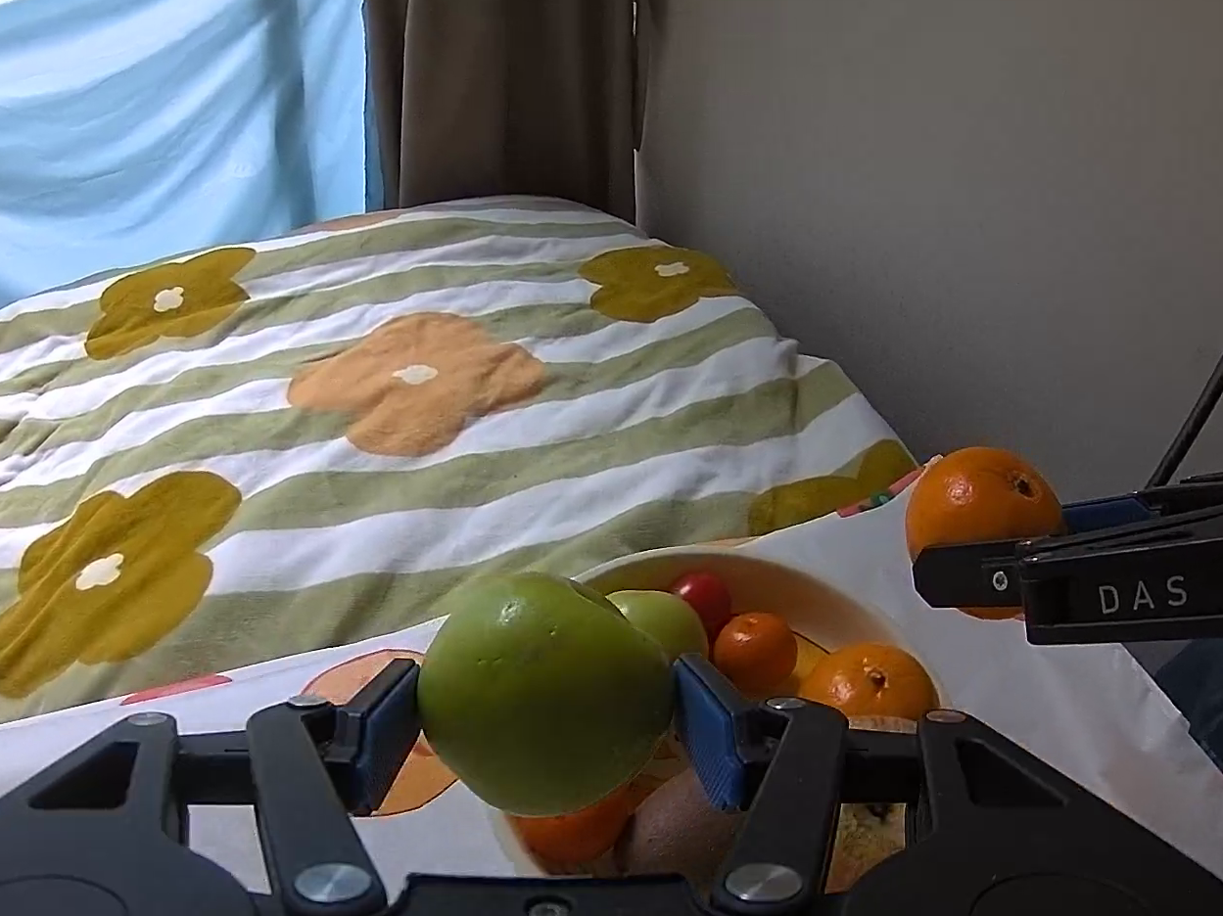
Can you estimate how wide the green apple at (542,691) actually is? Roughly 47 mm
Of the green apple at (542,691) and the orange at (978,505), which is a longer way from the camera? The orange
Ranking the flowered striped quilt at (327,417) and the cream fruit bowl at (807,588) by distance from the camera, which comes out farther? The flowered striped quilt
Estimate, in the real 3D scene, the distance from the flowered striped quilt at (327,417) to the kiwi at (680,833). Roughly 637 mm
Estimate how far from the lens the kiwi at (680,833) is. Roughly 231 mm
